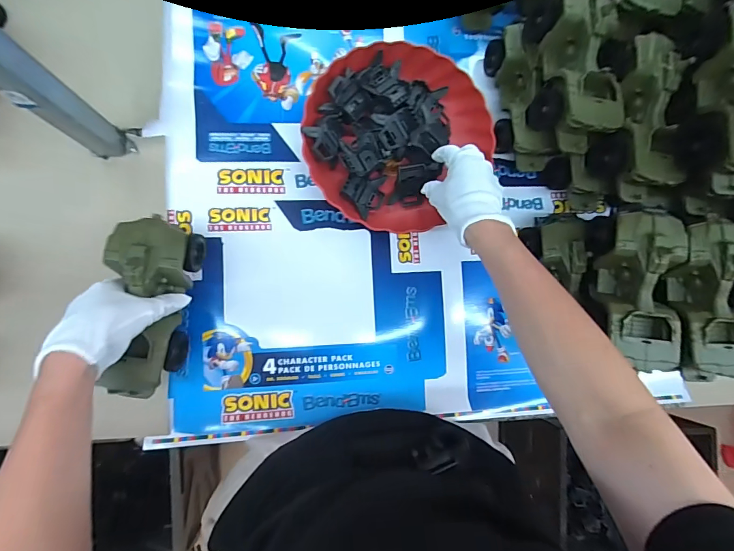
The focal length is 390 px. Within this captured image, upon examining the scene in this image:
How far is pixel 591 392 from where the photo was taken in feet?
0.992

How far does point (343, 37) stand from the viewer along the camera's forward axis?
539mm

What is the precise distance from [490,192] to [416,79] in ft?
0.711

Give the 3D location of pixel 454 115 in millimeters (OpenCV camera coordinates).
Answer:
(120, -220, 531)

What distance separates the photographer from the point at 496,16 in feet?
1.852

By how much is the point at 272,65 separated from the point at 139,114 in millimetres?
182

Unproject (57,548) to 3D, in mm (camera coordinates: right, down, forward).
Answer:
(-212, 187, 264)

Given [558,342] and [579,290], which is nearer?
[558,342]

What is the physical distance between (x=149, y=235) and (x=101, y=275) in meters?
0.164

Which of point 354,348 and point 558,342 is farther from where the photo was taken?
point 354,348

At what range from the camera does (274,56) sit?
1.713 ft

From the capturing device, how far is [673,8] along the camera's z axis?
1.483ft

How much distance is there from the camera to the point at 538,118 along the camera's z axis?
0.472 meters

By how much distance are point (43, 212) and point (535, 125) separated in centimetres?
61.8

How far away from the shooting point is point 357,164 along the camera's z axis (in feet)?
1.628

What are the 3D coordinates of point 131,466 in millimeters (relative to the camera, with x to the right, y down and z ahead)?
(-577, 469, 946)

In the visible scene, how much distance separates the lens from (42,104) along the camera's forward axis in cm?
36.3

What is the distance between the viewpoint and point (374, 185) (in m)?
0.516

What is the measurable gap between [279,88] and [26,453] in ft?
1.546

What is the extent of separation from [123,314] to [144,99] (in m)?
0.289

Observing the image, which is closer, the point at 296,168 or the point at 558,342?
the point at 558,342
